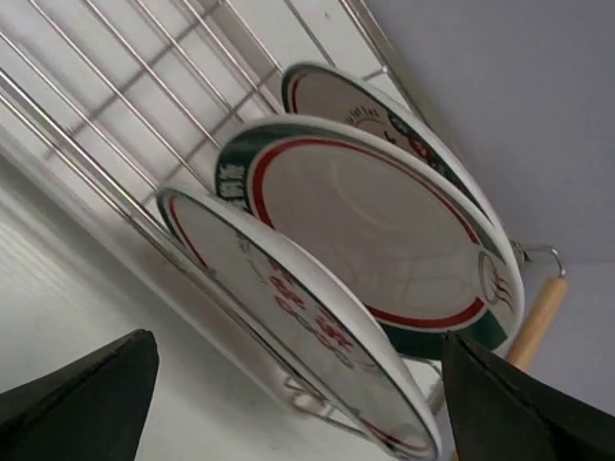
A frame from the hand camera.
How much lateral travel brings the tool tip in line with the dish rack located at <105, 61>? (in mm) Answer in a sentence.
To be in line with the dish rack, the fingertips should slide 136 millimeters to the left.

What is the fingertip distance to the white plate located at <315, 88>? (in mm) Answer in a sentence.
Right now, the white plate located at <315, 88> is 194 millimeters from the gripper tips.

How far does the arm still need to advance before the fingertips are even with the dish rack? (in mm) Answer in a sentence.
The approach depth from the fingertips to the dish rack is about 250 millimeters.

